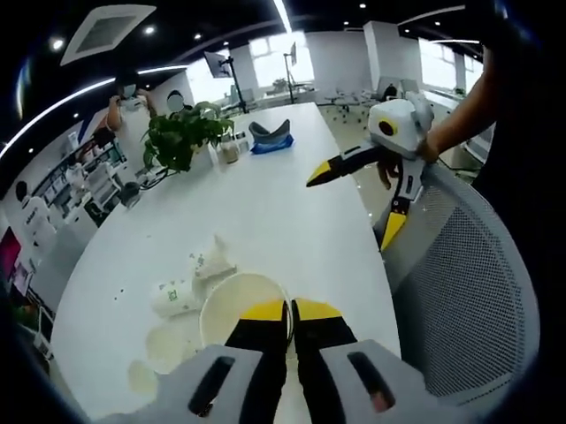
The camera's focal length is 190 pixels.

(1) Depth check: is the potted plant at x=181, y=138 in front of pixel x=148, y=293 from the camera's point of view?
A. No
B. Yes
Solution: A. No
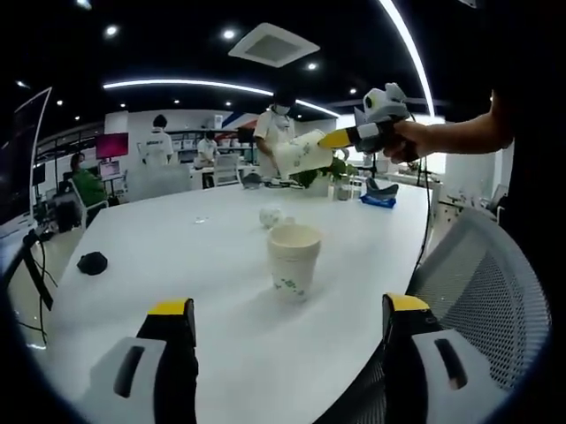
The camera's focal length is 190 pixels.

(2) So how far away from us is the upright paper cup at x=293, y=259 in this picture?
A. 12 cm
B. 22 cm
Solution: B. 22 cm
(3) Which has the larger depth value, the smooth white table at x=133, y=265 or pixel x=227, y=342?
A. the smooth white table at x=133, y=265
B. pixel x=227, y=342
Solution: A. the smooth white table at x=133, y=265
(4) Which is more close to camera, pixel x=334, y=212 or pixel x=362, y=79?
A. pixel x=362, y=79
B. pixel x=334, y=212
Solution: B. pixel x=334, y=212
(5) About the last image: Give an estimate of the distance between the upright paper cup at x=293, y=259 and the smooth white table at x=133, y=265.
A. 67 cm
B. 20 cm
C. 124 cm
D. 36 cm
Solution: D. 36 cm
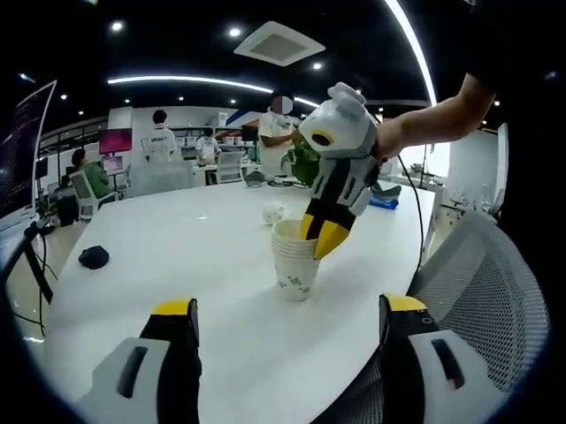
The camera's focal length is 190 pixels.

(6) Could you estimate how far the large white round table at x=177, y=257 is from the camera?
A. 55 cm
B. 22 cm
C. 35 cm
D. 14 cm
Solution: C. 35 cm
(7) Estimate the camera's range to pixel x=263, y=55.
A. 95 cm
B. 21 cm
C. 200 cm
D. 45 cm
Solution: C. 200 cm
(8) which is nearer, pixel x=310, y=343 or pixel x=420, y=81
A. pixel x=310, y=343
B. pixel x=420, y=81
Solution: A. pixel x=310, y=343
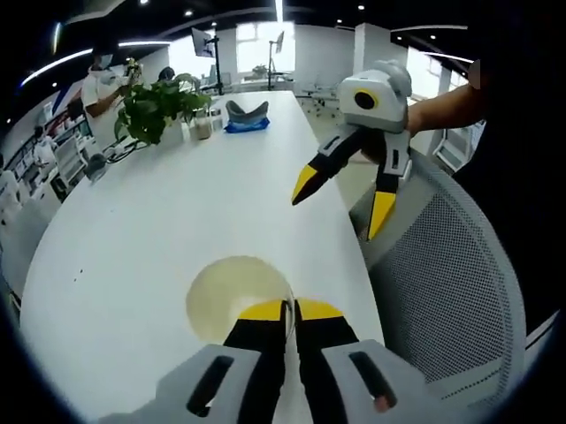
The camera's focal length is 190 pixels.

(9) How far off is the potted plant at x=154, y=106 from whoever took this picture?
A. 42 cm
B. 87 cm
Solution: A. 42 cm
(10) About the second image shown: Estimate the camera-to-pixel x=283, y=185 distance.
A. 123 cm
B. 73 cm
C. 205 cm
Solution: A. 123 cm
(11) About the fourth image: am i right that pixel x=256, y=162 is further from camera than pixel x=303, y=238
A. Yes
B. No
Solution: A. Yes
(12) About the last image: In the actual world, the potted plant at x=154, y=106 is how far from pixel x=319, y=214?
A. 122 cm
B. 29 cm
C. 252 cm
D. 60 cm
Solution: D. 60 cm
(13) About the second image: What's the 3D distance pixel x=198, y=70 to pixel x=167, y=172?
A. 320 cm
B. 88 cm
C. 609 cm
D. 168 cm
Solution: A. 320 cm
